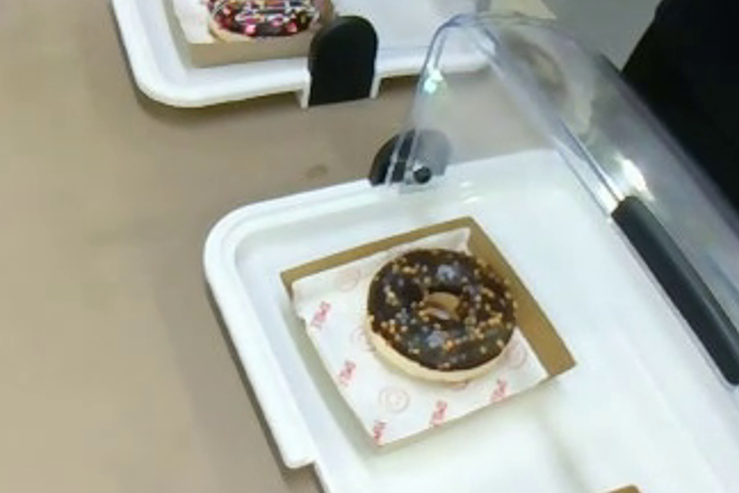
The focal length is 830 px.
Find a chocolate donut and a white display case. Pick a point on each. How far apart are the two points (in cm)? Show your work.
Chocolate donut: at (443, 313), depth ≈ 50.5 cm
White display case: at (726, 450), depth ≈ 52.1 cm
Offset across the image ≈ 21.1 cm
Depth offset = 52.1 - 50.5 = 1.6 cm
Distance = √(offset across the image² + depth offset²) = √(21.1² + 1.6²) = 21.2 cm
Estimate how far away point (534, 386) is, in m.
0.511
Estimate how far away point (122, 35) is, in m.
0.632
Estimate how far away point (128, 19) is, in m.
0.606
